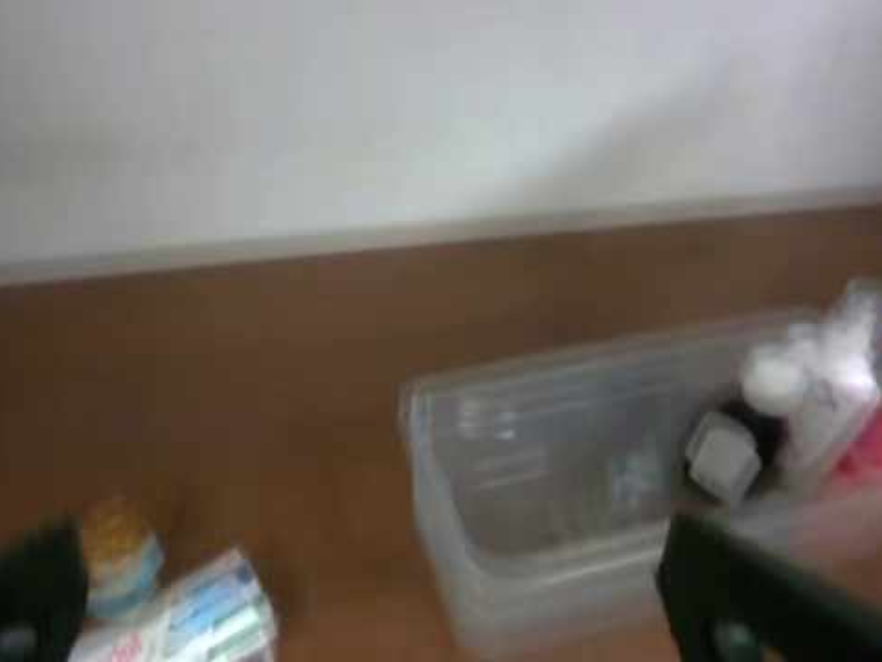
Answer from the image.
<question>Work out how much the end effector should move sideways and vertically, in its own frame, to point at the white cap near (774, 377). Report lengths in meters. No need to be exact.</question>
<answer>0.24 meters to the right, 0.11 meters down.</answer>
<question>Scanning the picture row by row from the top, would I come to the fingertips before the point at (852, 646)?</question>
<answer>Yes.</answer>
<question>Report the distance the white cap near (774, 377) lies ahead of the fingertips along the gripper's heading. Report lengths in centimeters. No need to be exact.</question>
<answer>Around 24 centimeters.</answer>
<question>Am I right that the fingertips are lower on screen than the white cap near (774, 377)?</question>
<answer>Yes.</answer>
